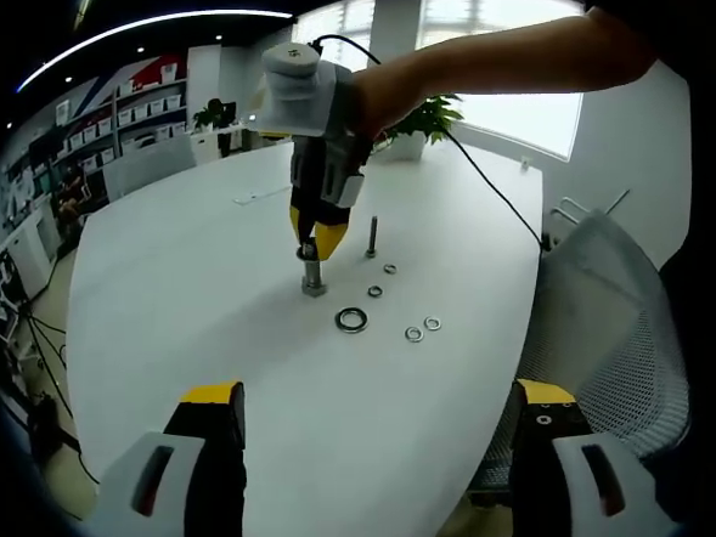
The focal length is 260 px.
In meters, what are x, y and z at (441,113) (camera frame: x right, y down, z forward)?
(0.318, -0.608, 0.835)

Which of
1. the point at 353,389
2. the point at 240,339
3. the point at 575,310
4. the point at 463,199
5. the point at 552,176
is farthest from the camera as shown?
the point at 552,176

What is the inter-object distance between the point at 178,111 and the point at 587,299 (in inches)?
216.59

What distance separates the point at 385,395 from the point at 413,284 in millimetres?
160

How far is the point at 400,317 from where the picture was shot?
0.278 metres

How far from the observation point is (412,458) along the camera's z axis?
0.505ft

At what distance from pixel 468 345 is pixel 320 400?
161mm

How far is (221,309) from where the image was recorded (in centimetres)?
26.8

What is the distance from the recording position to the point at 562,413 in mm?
63

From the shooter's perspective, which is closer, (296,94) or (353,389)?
(296,94)

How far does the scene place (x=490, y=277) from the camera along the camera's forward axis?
35.1 cm

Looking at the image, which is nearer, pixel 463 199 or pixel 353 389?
pixel 353 389

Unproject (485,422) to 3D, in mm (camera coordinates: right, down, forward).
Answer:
(110, 134, 175)

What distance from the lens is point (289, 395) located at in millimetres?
195

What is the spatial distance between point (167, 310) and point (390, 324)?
27.6 centimetres

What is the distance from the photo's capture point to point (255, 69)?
11.701 feet

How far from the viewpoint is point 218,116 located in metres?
2.542

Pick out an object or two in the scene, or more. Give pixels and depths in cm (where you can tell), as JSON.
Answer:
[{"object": "chair", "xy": [599, 305]}, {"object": "bolts", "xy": [313, 275], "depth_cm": 28.9}]
